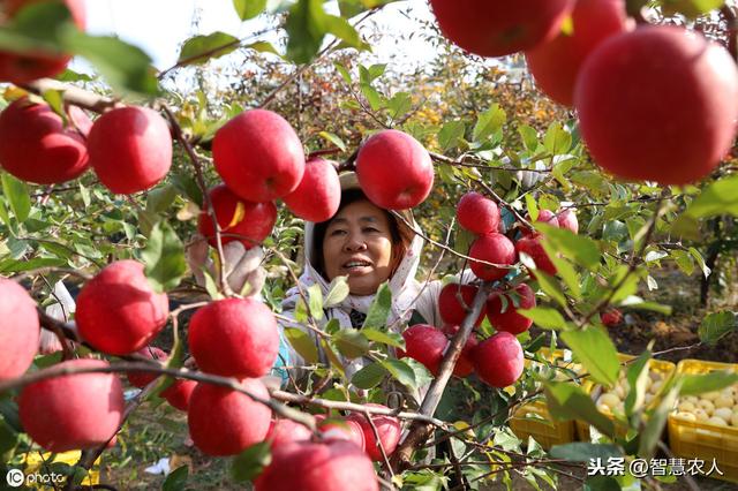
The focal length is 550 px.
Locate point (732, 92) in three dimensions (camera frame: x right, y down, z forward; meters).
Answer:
(0.22, -0.09, 0.34)

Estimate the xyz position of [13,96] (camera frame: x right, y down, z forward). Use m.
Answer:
(-0.34, -0.14, 0.53)

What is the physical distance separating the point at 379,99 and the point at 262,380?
1.99 feet

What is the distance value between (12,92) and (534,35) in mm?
476

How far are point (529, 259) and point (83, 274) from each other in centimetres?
42

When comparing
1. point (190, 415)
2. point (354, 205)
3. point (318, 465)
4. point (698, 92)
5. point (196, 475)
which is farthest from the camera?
point (196, 475)

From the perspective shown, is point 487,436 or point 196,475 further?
point 196,475

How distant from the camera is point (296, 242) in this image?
264cm

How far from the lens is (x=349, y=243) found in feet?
5.27

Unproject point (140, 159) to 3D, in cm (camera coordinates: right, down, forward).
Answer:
(-21, -8, 50)

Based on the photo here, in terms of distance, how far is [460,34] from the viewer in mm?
352

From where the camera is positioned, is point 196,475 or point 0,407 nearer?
point 0,407

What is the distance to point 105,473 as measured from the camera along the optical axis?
8.84 ft

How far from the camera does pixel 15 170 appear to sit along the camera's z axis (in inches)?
21.0

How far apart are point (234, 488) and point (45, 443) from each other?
252cm

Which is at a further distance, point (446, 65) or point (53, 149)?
point (446, 65)

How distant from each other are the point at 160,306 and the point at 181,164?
3846mm

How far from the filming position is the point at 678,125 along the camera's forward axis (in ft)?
1.07

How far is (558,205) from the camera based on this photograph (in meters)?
1.17

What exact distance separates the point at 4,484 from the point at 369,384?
1.55ft

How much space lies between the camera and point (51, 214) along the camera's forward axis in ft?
5.08

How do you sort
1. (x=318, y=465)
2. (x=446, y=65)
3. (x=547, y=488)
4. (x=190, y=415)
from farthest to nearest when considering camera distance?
(x=446, y=65) > (x=547, y=488) > (x=190, y=415) > (x=318, y=465)

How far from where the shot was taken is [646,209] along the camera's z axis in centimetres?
125
